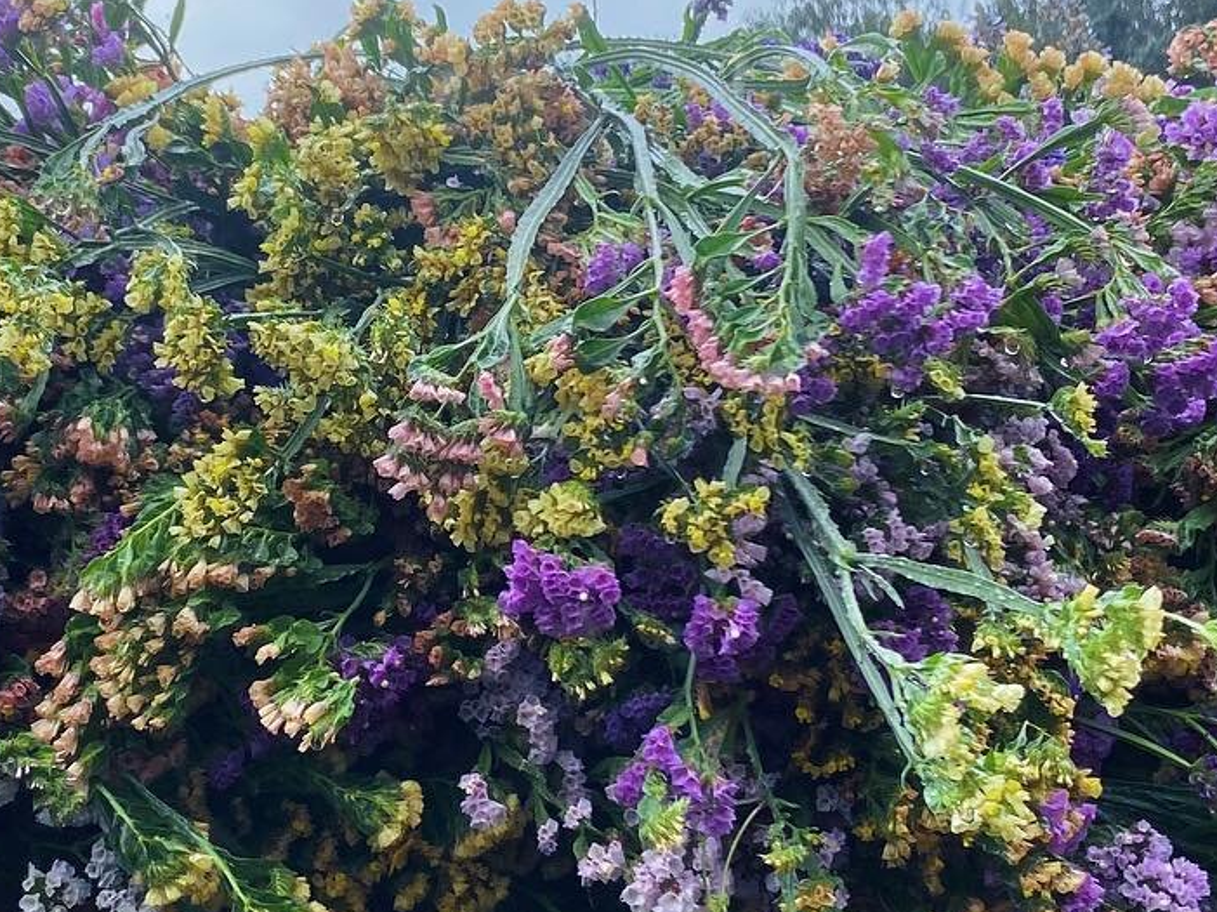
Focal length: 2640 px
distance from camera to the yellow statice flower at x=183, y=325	99 cm
